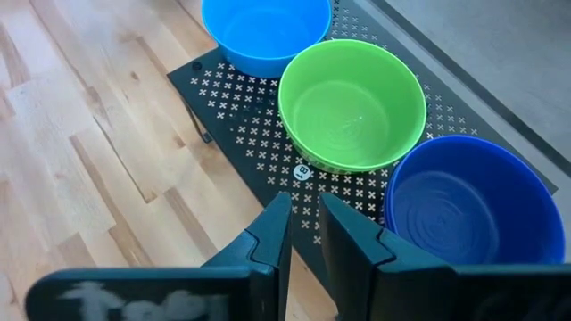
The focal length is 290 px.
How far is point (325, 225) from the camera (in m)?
0.097
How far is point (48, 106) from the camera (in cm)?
43.7
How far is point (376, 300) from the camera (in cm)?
6.1
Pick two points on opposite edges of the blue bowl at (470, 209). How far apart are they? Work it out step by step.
Real size: about 11.7 cm
Edge pixels: (385, 199), (551, 199)
Size in the image = 551 - 385 = 166 px
